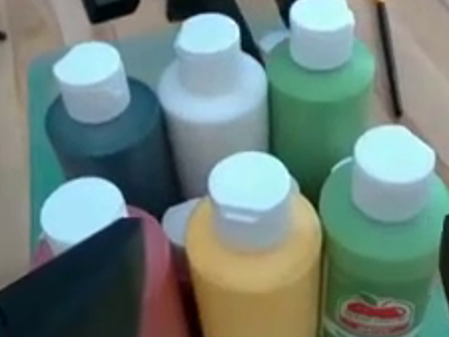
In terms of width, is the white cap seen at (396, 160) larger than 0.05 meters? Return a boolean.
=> false
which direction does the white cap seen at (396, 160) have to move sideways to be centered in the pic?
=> left
